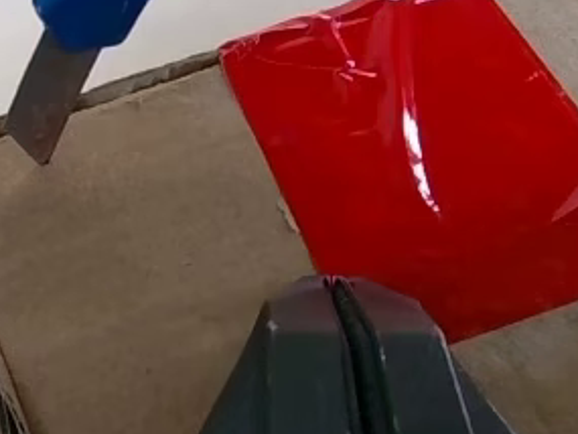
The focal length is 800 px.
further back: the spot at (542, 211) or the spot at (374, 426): The spot at (542, 211).
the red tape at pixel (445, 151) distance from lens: 11.2 centimeters.
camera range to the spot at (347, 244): 10.6 centimeters.
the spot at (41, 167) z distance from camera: 11.4 centimeters.
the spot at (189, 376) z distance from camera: 9.6 centimeters.
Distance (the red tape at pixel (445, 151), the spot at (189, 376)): 4.7 centimeters.
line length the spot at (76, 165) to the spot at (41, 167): 0.5 centimeters.
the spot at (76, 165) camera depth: 11.3 centimeters.
